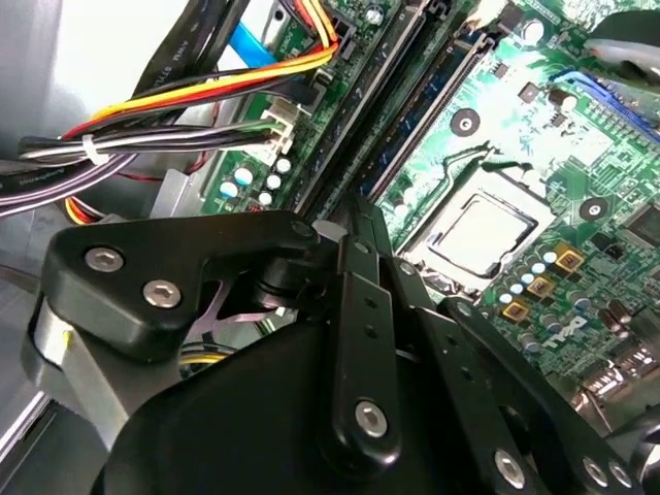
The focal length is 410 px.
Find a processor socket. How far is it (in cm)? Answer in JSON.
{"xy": [472, 234], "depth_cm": 18.9}
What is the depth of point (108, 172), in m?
0.136
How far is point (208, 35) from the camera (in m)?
0.109
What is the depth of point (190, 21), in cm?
10.2
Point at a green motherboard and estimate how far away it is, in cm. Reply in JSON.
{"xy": [594, 258], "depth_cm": 19.8}
